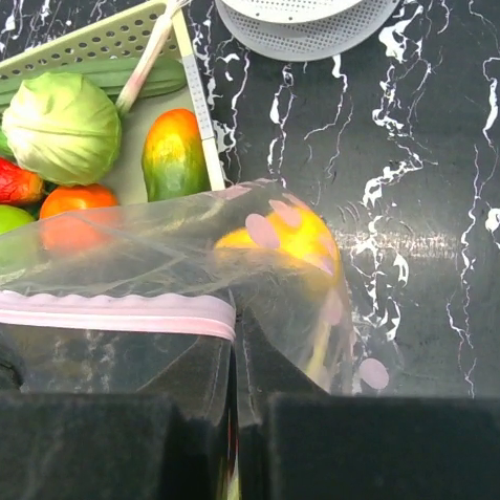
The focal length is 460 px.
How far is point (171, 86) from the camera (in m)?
0.46
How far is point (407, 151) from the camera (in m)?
0.42
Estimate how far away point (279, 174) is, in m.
0.45
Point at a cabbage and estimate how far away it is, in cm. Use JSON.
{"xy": [61, 125], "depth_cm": 37.2}
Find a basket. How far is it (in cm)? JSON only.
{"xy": [113, 37], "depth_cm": 42.4}
